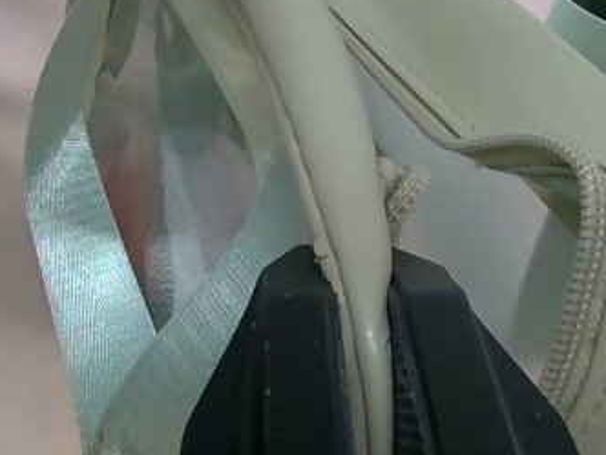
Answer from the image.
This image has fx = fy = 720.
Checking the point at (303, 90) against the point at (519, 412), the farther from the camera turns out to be the point at (303, 90).
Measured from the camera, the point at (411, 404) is 2.7 inches away.
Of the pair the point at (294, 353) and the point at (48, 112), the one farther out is the point at (48, 112).
